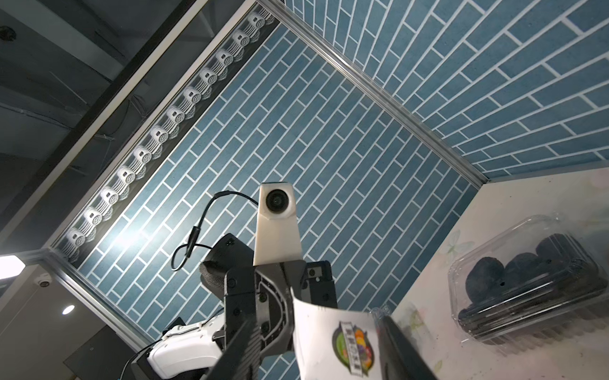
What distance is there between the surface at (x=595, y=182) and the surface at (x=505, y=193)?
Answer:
Roughly 189 millimetres.
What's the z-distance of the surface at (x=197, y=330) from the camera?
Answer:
Close to 365 millimetres.
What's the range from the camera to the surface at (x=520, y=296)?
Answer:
Depth: 319 millimetres.
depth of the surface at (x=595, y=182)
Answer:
Close to 416 millimetres.
